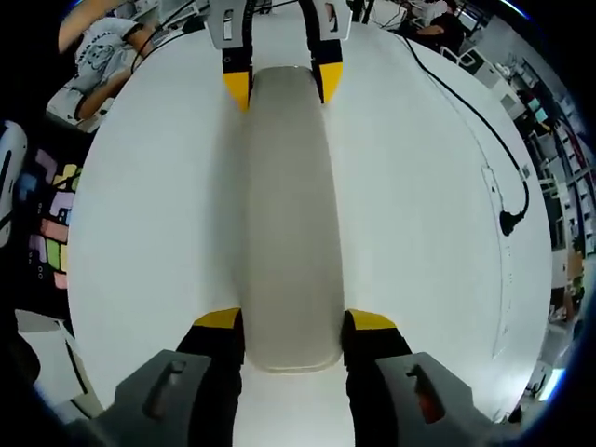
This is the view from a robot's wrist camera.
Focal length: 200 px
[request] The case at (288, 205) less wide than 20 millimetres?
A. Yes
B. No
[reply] B
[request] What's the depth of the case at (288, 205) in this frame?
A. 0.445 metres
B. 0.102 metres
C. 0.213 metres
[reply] B
